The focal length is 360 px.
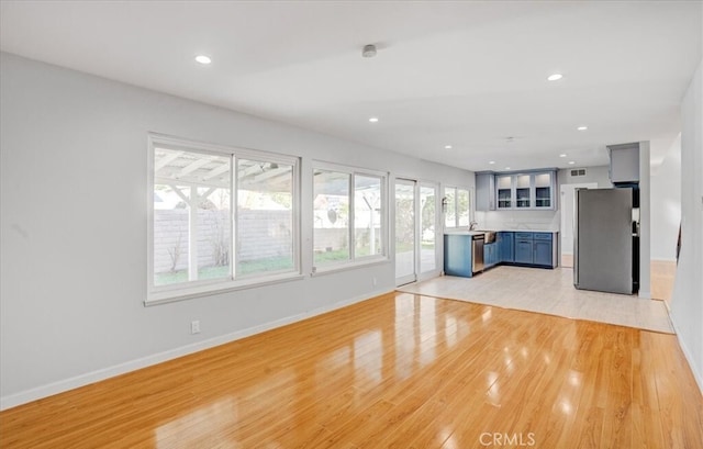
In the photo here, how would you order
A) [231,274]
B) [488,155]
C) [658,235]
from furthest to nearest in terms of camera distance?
1. [658,235]
2. [488,155]
3. [231,274]

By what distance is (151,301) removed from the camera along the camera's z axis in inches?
125

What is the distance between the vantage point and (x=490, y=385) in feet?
9.00

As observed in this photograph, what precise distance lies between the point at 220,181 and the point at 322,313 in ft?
7.15

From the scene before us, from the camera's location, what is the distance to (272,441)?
209 centimetres

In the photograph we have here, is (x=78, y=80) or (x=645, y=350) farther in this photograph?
(x=645, y=350)

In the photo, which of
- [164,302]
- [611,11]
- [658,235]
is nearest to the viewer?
[611,11]

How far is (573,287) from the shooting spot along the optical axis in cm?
624

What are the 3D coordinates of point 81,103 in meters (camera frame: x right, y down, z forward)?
(-2.14, -0.96, 2.83)

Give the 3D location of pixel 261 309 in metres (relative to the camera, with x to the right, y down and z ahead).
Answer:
(-1.03, 0.97, 4.10)

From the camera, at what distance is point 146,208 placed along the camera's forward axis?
10.4ft

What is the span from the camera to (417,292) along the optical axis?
6047 millimetres

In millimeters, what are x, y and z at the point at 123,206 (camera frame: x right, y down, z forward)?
(-1947, -150, 3045)

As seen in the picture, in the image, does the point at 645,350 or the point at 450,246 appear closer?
the point at 645,350

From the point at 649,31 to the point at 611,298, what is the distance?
453 cm

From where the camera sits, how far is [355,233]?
5570 millimetres

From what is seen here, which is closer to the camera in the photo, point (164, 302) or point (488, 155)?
point (164, 302)

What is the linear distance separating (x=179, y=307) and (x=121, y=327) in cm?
49

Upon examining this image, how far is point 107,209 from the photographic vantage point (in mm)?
2953

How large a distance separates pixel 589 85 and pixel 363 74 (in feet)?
6.55

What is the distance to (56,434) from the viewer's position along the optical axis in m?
2.19

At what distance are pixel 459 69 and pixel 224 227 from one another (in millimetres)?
2778

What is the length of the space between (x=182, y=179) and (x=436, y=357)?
2.98 metres
